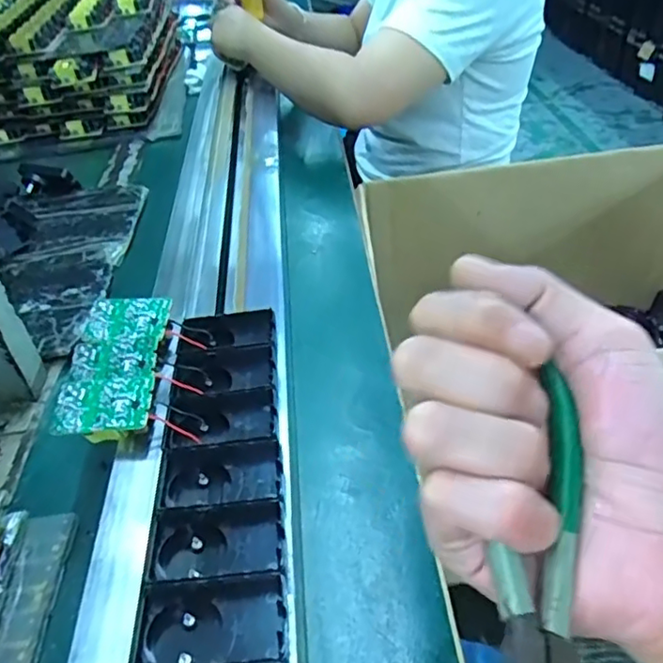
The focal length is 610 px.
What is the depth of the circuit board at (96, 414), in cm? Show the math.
Endpoints: (53, 413), (149, 409)
True size ≈ 6.3 cm
Apparent size = √((149 - 53)² + (413 - 409)²) = 96 px
Depth = focal length · true size / apparent size = 610 · 6.3 / 96 = 40.0 cm
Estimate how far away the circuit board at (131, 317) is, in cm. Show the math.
Endpoints: (85, 319), (168, 319)
True size ≈ 6.2 cm
Apparent size = 168 - 85 = 83 px
Depth = focal length · true size / apparent size = 610 · 6.2 / 83 = 45.6 cm
